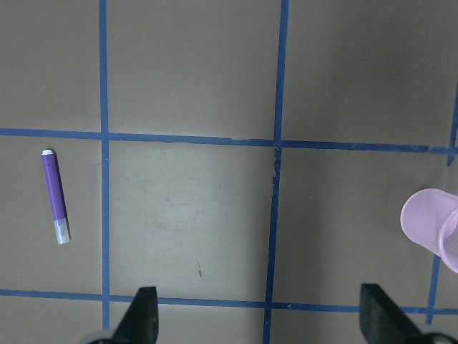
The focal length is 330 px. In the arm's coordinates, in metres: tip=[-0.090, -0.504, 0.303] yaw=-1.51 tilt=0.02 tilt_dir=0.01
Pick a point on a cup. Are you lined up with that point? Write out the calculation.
Cup: pixel (430, 211)
Where the gripper would land: (241, 193)
Offset right in the image ≈ 0.229 m
Offset up in the image ≈ -0.017 m
Image right, in the arm's axes = (cos(yaw), sin(yaw)) = (cos(-1.51), sin(-1.51)) = (0.061, -0.998)
Image up, in the arm's axes = (-sin(yaw), cos(yaw)) = (0.998, 0.061)
Move = offset right · image right + offset up · image up = 0.229 · (0.061, -0.998) + (-0.017) · (0.998, 0.061) = (-0.003, -0.230) m
Target = tip + move = (-0.090, -0.504) + (-0.003, -0.230) = (-0.093, -0.734) m
Length of the move = √((-0.003)² + (-0.230)²) = 0.230 m
Lined up (within 0.02 m)? 0.230 ≥ 0.02, so no
